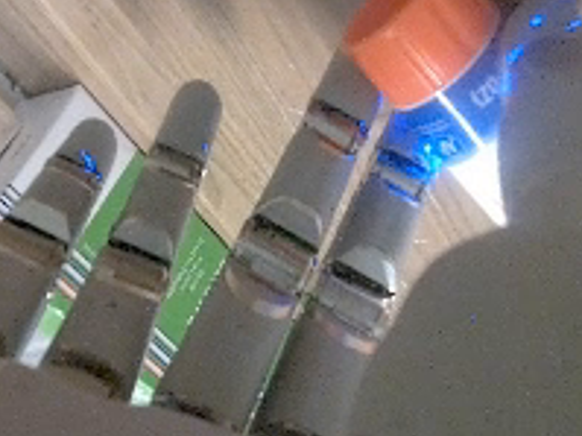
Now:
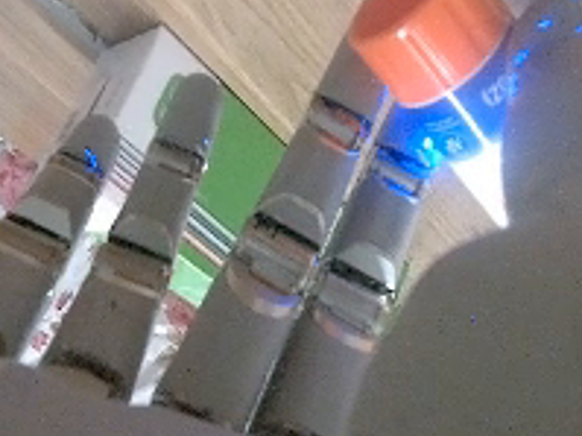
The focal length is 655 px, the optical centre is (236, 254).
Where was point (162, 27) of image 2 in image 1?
[79, 87]
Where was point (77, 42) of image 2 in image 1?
out of view
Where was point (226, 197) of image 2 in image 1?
hidden
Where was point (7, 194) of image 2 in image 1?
out of view
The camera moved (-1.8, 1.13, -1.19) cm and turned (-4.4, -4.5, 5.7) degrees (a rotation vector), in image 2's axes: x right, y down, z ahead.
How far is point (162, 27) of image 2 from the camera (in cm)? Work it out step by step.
In image 1: (79, 87)
Lens distortion: small, but non-square pixels can throw off triangulation
Estimated depth ≈ 27.3 cm
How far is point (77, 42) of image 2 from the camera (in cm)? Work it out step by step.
In image 1: out of view, so can't triangulate
Estimated depth ≈ 32.7 cm
